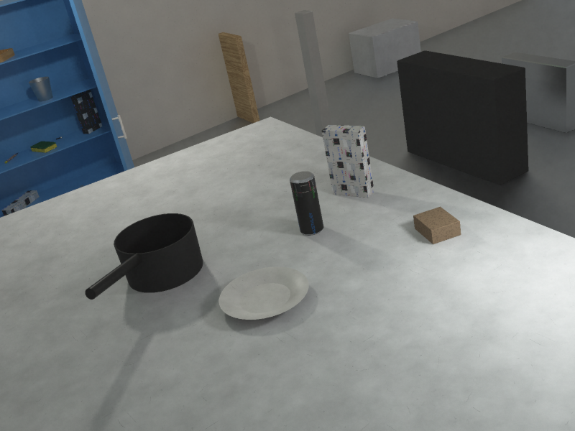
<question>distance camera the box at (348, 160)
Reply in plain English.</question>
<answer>It's roughly 158 centimetres from the lens.</answer>
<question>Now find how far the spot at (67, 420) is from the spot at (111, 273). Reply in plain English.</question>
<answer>Close to 28 centimetres.</answer>
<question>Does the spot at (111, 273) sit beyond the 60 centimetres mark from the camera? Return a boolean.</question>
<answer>true</answer>
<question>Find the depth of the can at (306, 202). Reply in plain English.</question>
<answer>The camera is 145 centimetres from the can at (306, 202).</answer>
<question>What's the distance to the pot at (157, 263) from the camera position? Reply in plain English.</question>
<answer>Maybe 137 centimetres.</answer>
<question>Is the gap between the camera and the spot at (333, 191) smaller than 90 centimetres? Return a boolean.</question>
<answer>false</answer>
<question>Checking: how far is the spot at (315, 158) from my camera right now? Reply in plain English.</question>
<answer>Roughly 187 centimetres.</answer>
